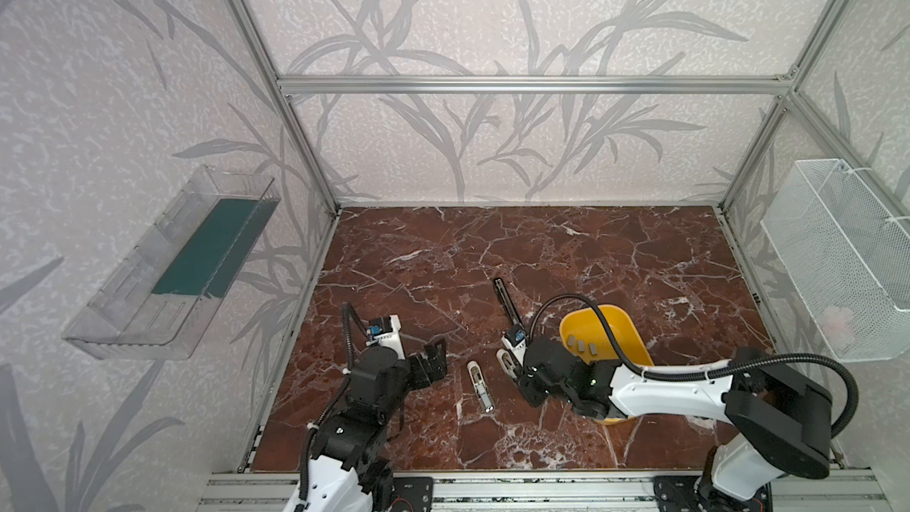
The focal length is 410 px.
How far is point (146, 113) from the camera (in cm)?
64.8
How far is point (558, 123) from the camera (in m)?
1.077
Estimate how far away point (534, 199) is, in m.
1.275
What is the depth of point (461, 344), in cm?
95.9
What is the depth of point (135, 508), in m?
0.634
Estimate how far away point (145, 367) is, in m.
0.651
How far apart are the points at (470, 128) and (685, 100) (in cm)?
54.5
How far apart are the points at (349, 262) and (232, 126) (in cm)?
41.5
